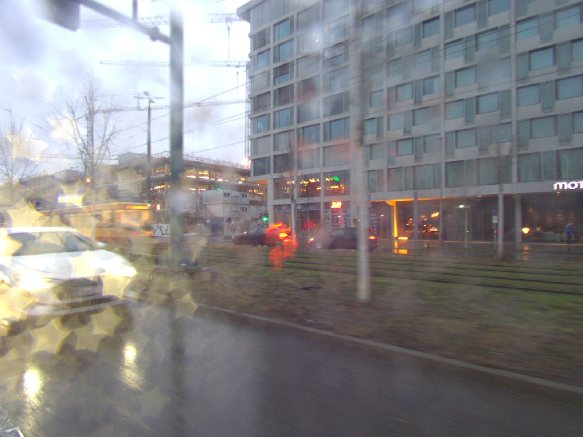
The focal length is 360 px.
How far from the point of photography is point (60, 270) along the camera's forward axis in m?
5.72

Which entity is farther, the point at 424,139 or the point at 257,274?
the point at 424,139

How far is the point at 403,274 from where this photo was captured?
9.40m

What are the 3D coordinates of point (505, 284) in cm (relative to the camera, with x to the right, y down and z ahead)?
(451, 135, 795)

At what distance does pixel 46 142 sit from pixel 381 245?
54.6 feet

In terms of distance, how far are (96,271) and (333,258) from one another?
9662 mm

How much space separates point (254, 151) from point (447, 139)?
2774 centimetres

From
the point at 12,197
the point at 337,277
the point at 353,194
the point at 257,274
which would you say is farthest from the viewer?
the point at 353,194

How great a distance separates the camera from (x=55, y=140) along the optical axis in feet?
38.4

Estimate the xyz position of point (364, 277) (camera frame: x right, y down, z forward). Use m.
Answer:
(1.75, 1.39, 8.90)

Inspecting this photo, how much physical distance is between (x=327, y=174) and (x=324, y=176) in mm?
441

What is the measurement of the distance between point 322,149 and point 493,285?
132 ft

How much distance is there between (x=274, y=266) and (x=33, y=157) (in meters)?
15.9

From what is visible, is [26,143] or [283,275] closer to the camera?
[283,275]

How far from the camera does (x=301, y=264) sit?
39.5ft

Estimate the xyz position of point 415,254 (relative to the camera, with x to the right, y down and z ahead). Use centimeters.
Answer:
(575, 160, 1729)

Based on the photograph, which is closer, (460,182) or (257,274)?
(257,274)

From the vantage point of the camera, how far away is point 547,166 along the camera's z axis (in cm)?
3084

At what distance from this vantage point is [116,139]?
1268cm

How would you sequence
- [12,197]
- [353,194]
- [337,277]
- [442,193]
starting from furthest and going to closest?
1. [353,194]
2. [442,193]
3. [12,197]
4. [337,277]

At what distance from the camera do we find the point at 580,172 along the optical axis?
29.9 m

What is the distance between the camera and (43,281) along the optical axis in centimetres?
563

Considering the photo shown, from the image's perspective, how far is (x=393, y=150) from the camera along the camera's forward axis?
38965 millimetres
